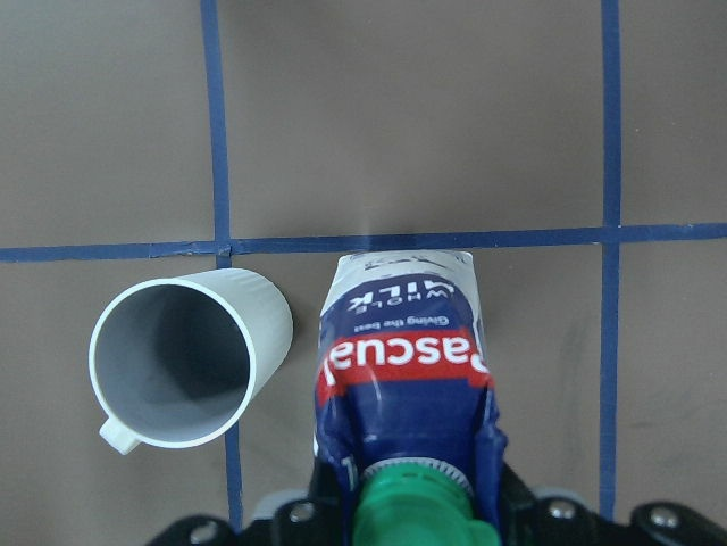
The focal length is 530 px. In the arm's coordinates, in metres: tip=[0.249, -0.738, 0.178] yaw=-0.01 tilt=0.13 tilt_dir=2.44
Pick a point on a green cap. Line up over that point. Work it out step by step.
Green cap: pixel (415, 506)
Where the gripper would land: (404, 463)
Error right in the image ≈ 0.004 m
Error up in the image ≈ 0.007 m (measured parallel to the ground, though from here the point appears below the landing spot)
Image right, in the arm's axes = (cos(yaw), sin(yaw)) = (cos(-0.01), sin(-0.01)) = (1.000, -0.010)
Image up, in the arm's axes = (-sin(yaw), cos(yaw)) = (0.010, 1.000)
Move = error right × image right + error up × image up = 0.004 × (1.000, -0.010) + 0.007 × (0.010, 1.000) = (0.004, 0.007) m
New position = tip + move = (0.249, -0.738) + (0.004, 0.007) = (0.253, -0.731) m
Length of the move = √(0.004² + 0.007²) = 0.008 m
Lined up before the move (within 0.02 m)? 0.008 < 0.02, so yes
